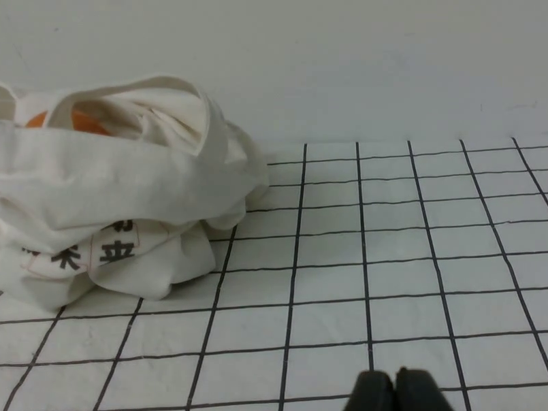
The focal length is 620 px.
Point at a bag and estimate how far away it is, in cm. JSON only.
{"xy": [88, 198], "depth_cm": 32.2}
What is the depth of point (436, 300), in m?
0.387
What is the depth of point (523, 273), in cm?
40.6
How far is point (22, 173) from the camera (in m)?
0.320
